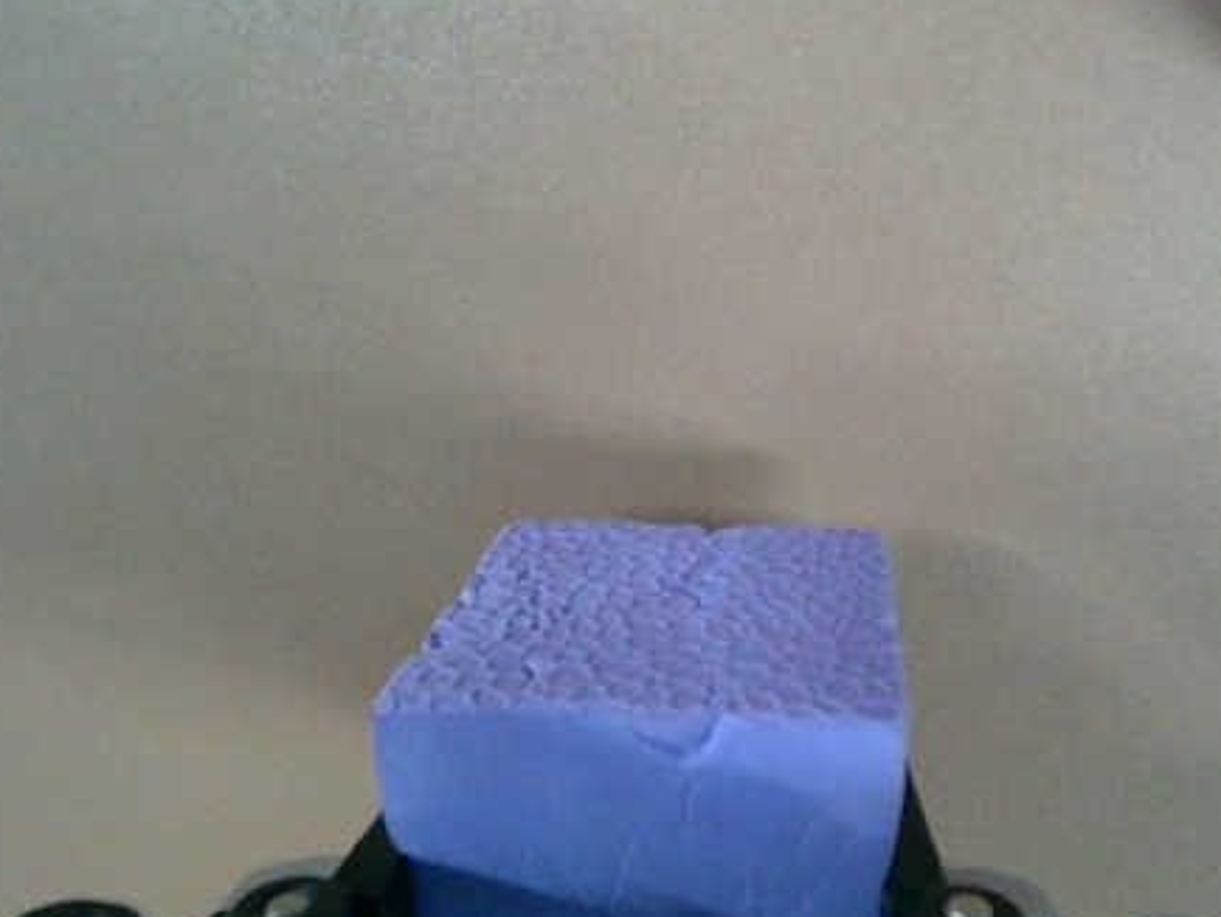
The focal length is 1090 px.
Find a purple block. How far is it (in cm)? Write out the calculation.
Pixel: (640, 746)
Endpoints: (383, 797), (898, 814)
Apparent span = sqrt((898 - 383)**2 + (814 - 797)**2) = 515 px
Real span ~ 5.7 cm
Distance from the camera = focal length * real span / apparent span = 1090 * 5.7 / 515 = 12.1 cm
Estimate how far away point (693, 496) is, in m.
0.210
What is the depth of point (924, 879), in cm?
12.3
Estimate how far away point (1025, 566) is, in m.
0.207
